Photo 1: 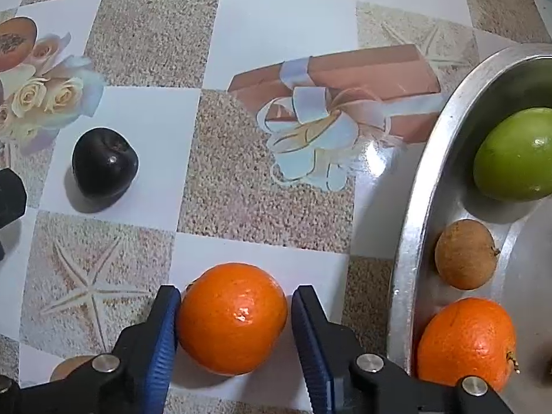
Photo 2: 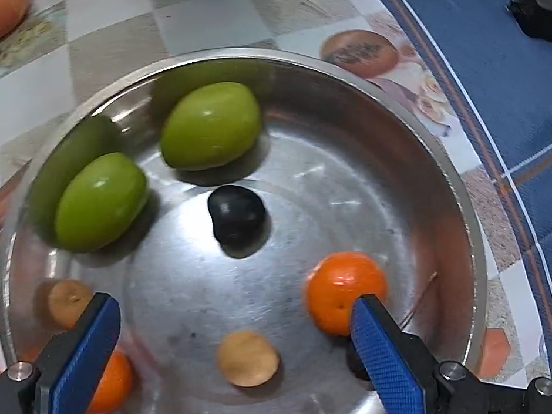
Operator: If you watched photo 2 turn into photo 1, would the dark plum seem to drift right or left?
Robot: left
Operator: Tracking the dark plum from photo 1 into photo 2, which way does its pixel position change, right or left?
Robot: right
